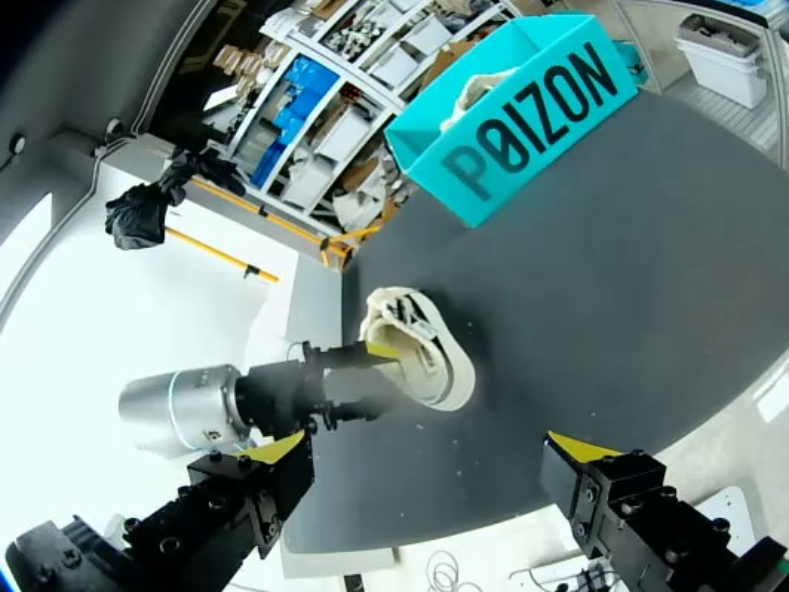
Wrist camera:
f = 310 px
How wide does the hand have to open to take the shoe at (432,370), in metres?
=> 0.101 metres.
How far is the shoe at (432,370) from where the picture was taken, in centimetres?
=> 39.1 centimetres.
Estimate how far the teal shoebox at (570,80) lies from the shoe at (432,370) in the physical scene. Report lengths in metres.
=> 0.457 metres.
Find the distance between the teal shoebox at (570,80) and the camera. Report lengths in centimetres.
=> 30.6 centimetres.
